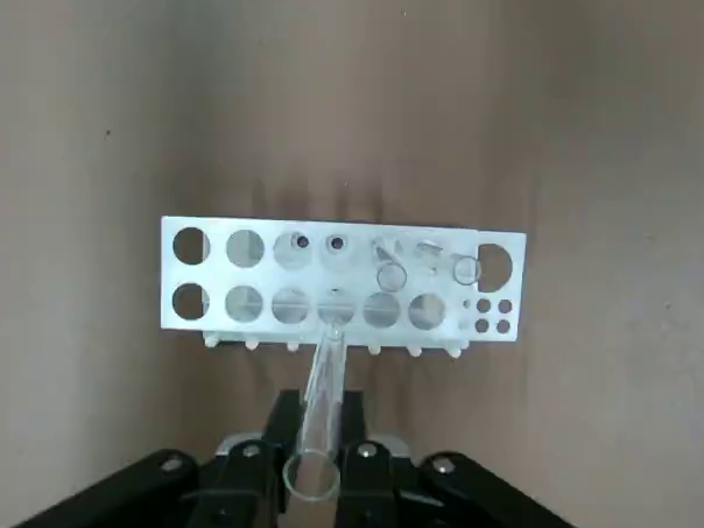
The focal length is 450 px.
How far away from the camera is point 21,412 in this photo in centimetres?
37.1

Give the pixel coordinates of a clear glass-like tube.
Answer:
[323,415]

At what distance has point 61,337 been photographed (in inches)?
14.48

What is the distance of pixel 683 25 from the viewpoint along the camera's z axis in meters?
0.365

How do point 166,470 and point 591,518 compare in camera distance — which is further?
point 591,518

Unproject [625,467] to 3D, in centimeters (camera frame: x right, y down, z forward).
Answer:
(24.4, 18.2, 40.1)

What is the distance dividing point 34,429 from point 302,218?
28.8cm

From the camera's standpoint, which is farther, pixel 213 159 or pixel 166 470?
pixel 213 159

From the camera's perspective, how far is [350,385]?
382 mm

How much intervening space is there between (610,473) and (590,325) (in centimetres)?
13.8

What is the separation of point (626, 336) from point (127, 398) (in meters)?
0.429

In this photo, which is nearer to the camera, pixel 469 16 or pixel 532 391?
pixel 469 16

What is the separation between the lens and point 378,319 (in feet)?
0.931

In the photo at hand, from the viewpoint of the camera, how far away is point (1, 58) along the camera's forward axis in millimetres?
345

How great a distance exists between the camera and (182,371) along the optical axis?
37.5 centimetres

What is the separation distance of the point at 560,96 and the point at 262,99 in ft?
0.784

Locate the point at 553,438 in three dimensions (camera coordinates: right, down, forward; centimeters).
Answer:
(17.7, 15.4, 39.5)

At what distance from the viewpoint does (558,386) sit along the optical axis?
391 millimetres

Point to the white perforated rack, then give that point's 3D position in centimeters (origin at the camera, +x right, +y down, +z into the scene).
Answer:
[206,275], at (-8.8, 0.7, 27.3)
